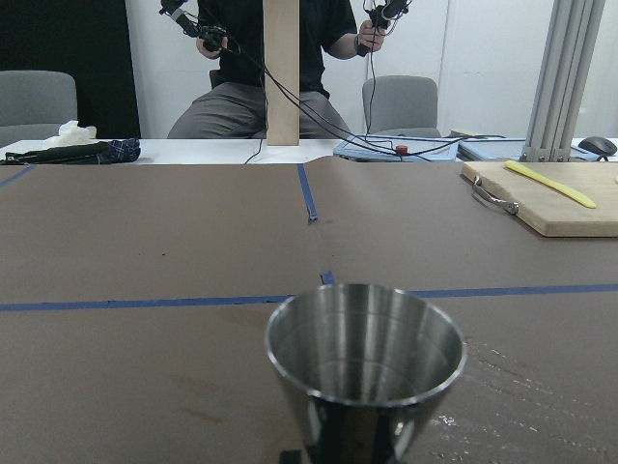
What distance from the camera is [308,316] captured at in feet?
0.483

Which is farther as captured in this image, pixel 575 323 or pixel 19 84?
pixel 19 84

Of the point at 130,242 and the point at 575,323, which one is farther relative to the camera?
the point at 130,242

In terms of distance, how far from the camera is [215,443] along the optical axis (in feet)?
0.726

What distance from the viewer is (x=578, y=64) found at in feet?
2.125

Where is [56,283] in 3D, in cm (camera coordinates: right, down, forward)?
(-20.4, 4.0, 36.2)

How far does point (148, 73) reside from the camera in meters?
2.345

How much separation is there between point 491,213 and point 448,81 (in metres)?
2.279

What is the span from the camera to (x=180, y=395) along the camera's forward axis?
0.250 meters

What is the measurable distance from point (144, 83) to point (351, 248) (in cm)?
228.4

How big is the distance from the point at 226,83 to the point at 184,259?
52.81 inches

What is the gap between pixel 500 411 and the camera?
24.2cm

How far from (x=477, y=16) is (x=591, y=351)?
101.88 inches

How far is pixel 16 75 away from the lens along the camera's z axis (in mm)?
2058

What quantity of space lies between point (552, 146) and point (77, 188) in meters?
0.693

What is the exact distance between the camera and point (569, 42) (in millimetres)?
633

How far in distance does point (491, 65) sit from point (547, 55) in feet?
6.995

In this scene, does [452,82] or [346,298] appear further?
[452,82]

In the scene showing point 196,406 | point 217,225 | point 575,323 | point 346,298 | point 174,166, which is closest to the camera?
point 346,298

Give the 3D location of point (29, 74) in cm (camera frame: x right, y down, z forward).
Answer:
(-130.0, -74.1, 207.4)

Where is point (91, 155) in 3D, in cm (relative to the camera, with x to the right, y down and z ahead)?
(-48.6, -17.7, 99.8)

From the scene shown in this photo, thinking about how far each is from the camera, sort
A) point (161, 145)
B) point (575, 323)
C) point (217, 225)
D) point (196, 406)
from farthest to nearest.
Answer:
point (161, 145) > point (217, 225) > point (575, 323) > point (196, 406)

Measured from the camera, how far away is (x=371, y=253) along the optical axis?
0.418 m
